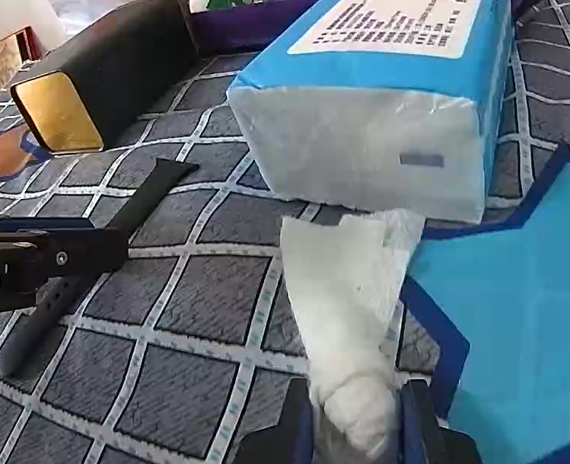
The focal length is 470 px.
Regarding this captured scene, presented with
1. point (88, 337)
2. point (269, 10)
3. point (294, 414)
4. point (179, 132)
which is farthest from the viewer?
point (269, 10)

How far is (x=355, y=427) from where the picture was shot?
0.331 ft

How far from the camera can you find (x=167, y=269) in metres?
0.18

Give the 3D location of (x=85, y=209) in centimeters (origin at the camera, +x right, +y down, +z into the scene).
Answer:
(-10.9, -1.4, 23.9)

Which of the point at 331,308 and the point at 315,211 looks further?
the point at 315,211

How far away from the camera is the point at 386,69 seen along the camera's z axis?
0.461 feet

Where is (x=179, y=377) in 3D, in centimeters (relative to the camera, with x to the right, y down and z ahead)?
(-3.6, 4.7, 14.6)

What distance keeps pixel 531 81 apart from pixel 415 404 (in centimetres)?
19.5

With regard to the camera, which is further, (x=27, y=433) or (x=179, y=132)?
(x=179, y=132)

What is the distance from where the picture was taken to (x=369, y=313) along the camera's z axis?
134 mm

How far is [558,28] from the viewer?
0.26 m

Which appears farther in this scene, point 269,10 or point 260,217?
point 269,10

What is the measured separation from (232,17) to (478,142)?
0.785 ft

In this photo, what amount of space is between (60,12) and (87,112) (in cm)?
42.6

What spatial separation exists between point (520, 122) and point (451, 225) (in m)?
0.08

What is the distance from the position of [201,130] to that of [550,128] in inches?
7.12

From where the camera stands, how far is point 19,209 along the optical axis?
0.26 metres

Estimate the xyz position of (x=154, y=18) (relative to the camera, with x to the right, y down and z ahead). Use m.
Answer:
(-0.094, -0.147, 0.292)

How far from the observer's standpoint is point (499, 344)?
0.393 feet

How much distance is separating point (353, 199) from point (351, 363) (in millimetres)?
77

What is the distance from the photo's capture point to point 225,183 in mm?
212

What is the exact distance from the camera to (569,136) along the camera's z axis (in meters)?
0.18

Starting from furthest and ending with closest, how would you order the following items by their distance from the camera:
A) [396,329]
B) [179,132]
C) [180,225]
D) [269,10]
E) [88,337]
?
[269,10]
[179,132]
[180,225]
[88,337]
[396,329]
